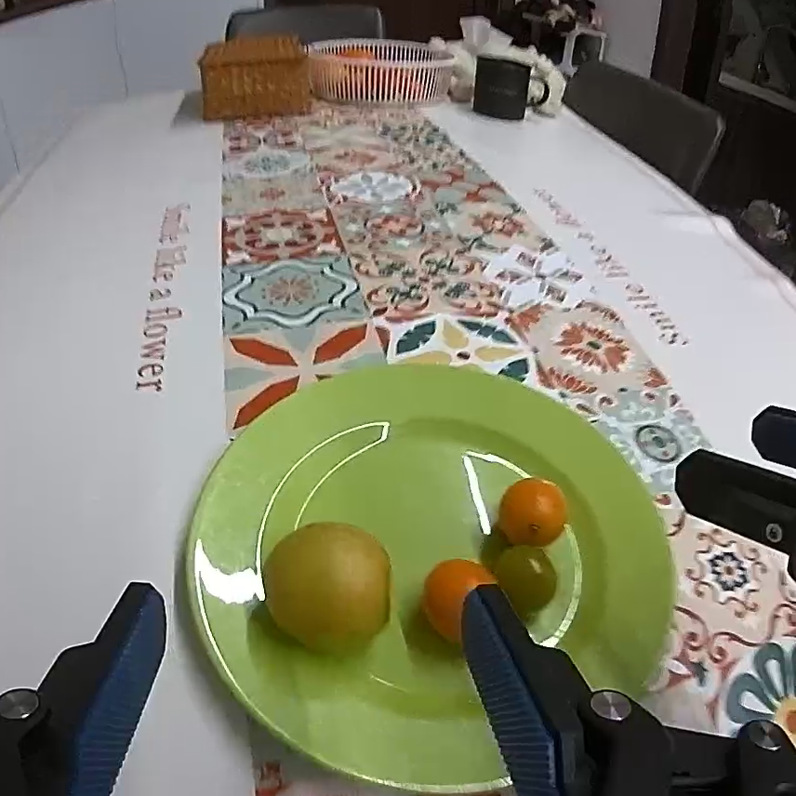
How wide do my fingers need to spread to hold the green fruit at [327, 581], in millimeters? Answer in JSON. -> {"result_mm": 46}
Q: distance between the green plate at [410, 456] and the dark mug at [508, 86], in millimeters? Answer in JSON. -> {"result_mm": 717}
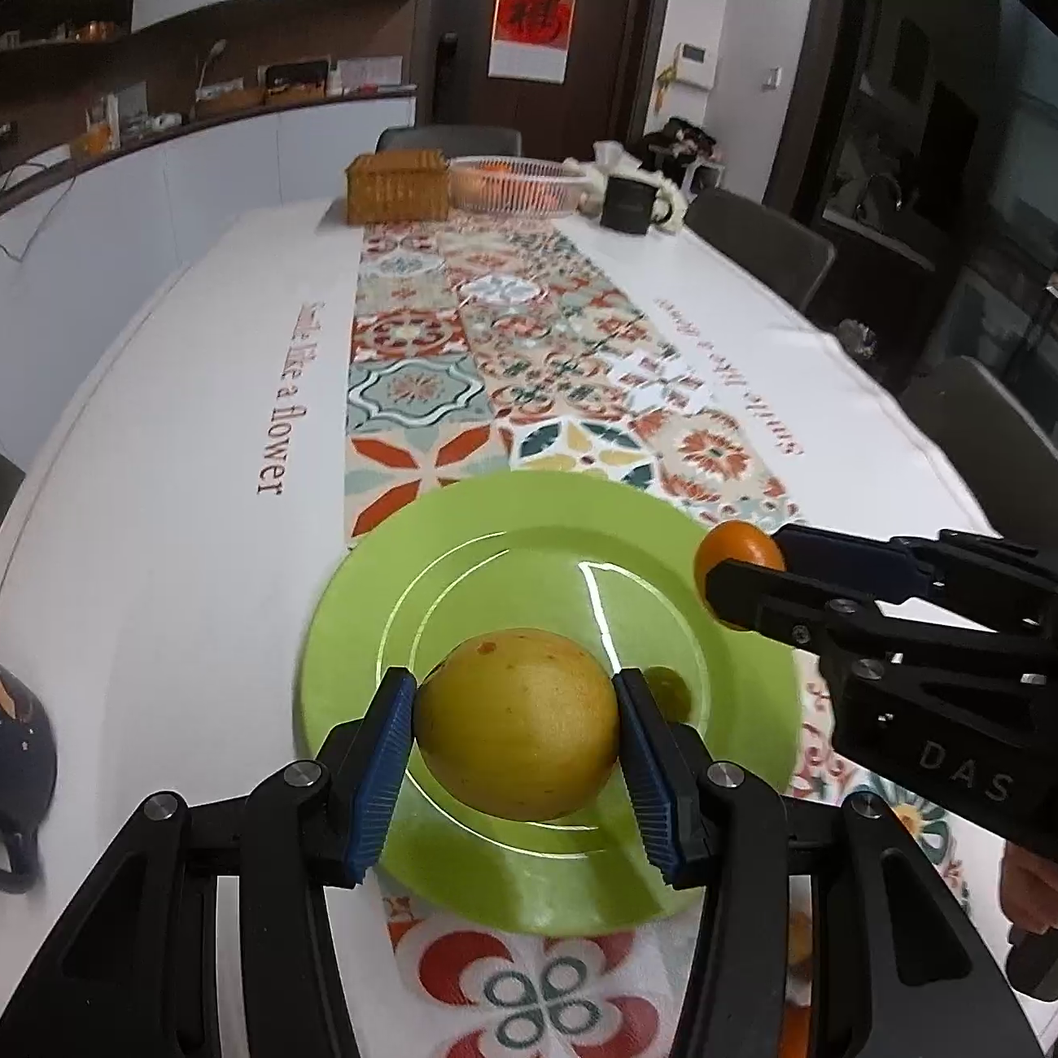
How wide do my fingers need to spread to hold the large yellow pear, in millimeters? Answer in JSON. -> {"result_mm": 44}
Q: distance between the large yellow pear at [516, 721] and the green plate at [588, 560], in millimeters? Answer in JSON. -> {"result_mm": 164}
